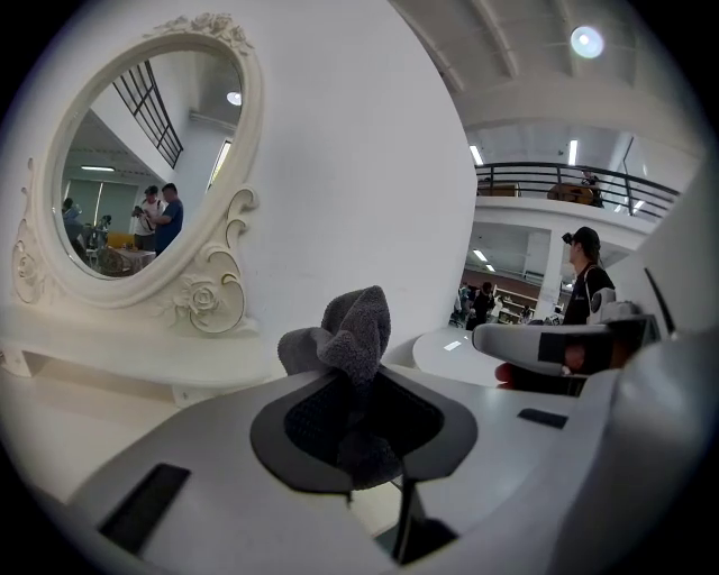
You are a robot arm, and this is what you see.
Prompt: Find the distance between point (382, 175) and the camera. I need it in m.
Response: 0.51 m

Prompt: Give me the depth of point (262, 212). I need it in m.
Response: 0.34 m

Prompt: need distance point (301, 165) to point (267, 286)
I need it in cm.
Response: 31 cm

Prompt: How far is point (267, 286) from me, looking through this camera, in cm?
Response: 39 cm

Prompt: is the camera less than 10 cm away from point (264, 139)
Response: no

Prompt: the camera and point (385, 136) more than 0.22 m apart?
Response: yes

